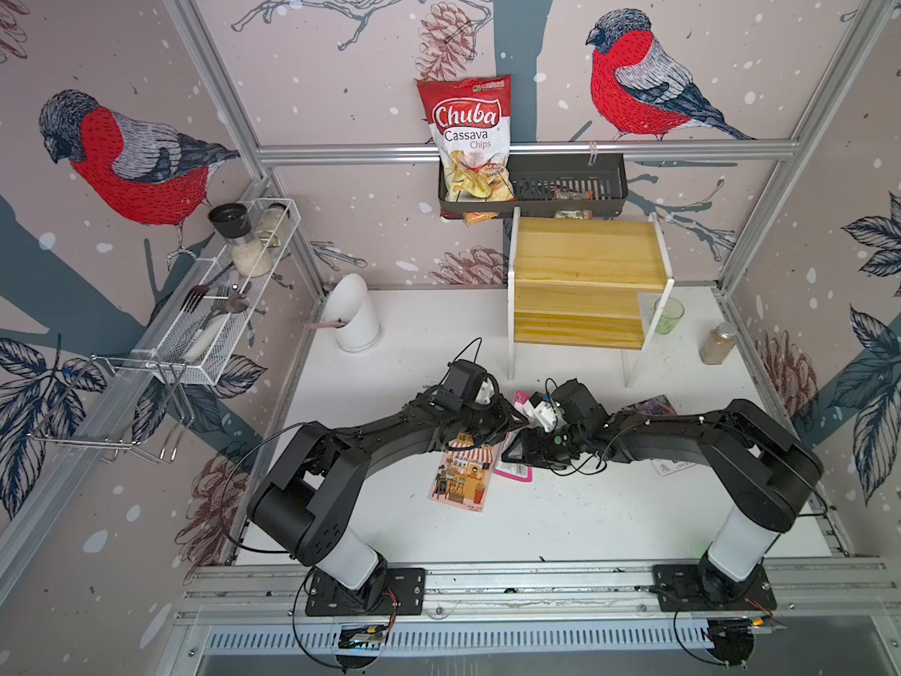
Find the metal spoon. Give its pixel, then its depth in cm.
(237, 303), 71.9 cm
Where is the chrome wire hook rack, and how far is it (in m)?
(116, 406), 0.582 m
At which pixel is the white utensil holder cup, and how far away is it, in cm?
(347, 299), 106.0 cm
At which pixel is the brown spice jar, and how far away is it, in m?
(718, 344), 0.999 m
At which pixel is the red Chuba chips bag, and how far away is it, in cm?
(469, 118), 83.0 cm
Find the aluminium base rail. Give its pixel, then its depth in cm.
(489, 607), 73.6 cm
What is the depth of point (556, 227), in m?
0.904
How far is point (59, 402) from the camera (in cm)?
55.5
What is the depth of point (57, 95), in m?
0.560
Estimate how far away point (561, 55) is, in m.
0.845
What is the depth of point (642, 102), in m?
0.912
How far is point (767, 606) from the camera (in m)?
0.726
